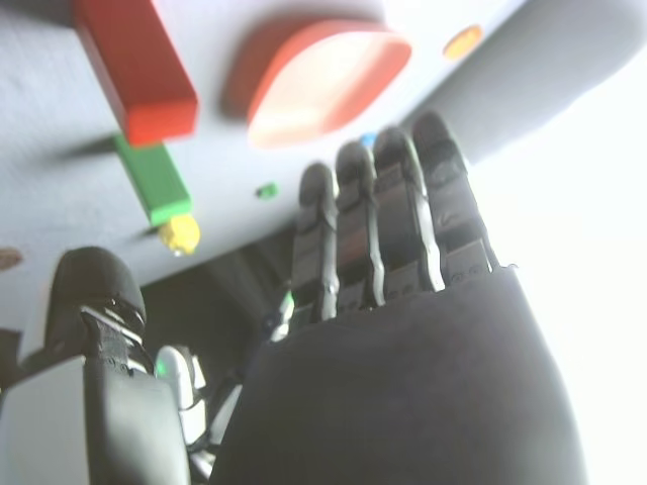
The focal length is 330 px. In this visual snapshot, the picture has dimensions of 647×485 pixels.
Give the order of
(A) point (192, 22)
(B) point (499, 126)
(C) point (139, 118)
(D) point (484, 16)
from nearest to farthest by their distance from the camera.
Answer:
1. (C) point (139, 118)
2. (A) point (192, 22)
3. (D) point (484, 16)
4. (B) point (499, 126)

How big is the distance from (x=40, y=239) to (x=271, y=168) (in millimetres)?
239

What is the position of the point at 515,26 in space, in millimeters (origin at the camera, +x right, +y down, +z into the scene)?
(181, -248, 352)

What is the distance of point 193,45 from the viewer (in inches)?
7.25

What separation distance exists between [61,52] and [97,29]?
0.047 meters

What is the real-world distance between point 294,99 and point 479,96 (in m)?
0.256

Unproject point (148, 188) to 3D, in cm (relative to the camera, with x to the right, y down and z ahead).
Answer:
(-13.1, -4.6, 22.0)

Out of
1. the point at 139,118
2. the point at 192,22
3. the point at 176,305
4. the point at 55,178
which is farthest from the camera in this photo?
the point at 176,305

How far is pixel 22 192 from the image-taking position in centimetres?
22.4

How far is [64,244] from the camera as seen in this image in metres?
0.324

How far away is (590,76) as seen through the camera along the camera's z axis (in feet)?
1.130

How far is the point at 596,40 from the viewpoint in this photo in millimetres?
322

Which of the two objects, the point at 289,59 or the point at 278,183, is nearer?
the point at 289,59

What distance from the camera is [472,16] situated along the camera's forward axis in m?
0.308

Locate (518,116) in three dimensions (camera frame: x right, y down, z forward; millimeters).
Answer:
(211, -173, 407)

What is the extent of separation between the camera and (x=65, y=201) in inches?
10.19

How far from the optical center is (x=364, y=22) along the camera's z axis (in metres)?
0.241

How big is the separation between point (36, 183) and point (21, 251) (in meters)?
0.117

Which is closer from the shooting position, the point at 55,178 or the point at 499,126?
the point at 55,178

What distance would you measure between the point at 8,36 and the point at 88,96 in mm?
49

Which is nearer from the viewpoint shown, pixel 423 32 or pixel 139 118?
pixel 139 118

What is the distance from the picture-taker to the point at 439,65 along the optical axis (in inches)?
14.73

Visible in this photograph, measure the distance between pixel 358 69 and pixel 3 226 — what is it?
310 mm
